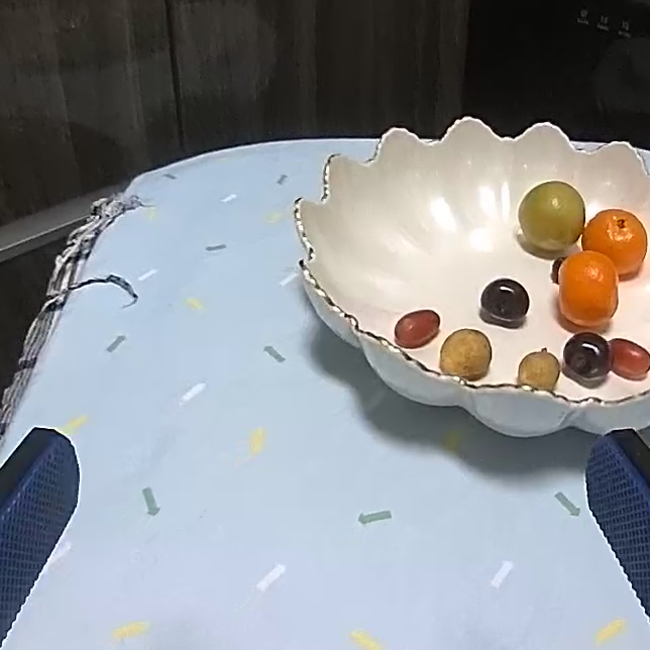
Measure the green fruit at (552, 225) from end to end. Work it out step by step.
Actual size: about 4.9 cm
Opposite edges: (549, 182), (555, 253)
Size in pixels = sqrt((555 - 549)^2 + (253 - 182)^2) = 71 px
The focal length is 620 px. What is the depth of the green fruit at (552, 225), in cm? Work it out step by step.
Distance = focal length * actual size / size in pixels = 620 * 4.9 / 71 = 42.8 cm
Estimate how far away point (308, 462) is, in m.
0.289
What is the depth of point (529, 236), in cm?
41.3
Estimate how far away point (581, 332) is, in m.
0.352
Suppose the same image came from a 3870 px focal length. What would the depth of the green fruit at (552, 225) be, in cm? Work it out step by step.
Distance = focal length * actual size / size in pixels = 3870 * 4.9 / 71 = 267.1 cm
